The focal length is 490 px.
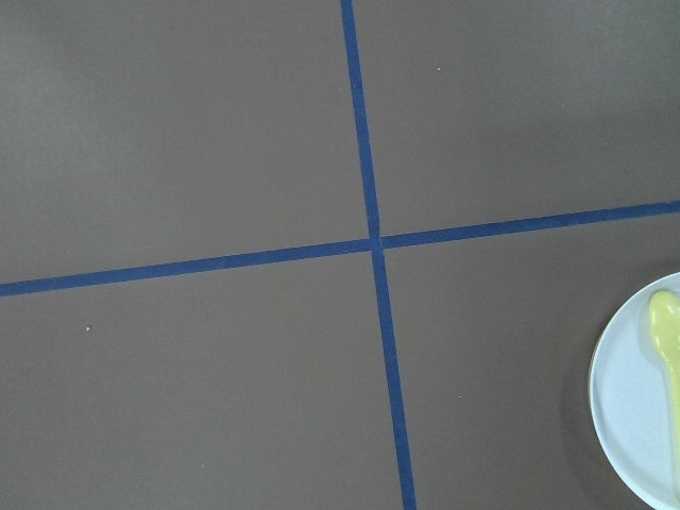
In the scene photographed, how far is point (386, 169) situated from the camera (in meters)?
0.398

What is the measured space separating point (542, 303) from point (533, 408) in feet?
0.265

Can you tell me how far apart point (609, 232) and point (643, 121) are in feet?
0.317

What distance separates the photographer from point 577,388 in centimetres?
37.9

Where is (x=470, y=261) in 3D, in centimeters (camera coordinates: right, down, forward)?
(10.2, 0.3, 38.9)

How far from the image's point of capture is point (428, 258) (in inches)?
15.34

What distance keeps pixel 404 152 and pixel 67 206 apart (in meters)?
0.274

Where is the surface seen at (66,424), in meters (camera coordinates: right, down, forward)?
(-0.210, 0.127, 0.377)

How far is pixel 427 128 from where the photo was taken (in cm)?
40.1

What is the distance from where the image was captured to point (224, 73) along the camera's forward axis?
407 mm

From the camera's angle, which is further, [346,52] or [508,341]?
[346,52]

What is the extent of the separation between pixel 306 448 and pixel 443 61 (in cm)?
32.8

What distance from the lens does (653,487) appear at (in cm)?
36.5

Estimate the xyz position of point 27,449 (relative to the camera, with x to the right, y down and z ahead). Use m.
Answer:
(-0.239, 0.147, 0.375)

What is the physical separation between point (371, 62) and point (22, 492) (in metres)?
0.433

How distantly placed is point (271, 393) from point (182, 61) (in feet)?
0.918

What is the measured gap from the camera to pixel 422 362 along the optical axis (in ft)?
1.250

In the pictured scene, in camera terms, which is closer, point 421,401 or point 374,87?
point 421,401

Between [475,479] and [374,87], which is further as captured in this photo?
[374,87]

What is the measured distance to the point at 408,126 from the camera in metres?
0.401

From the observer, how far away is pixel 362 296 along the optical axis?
0.387m
